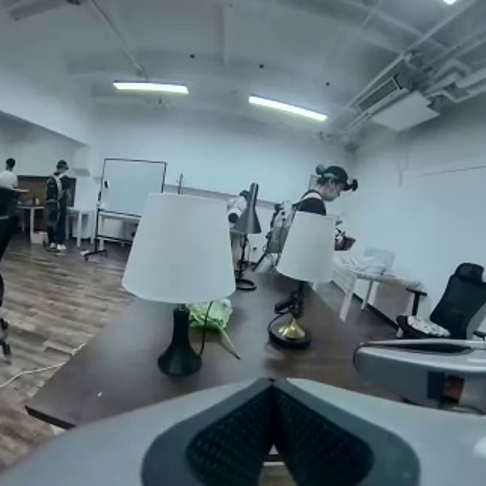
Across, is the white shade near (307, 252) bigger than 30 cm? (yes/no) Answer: no
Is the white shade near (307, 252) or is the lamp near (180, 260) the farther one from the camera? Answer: the white shade
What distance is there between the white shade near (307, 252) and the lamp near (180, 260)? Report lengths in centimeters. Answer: 31.8 cm
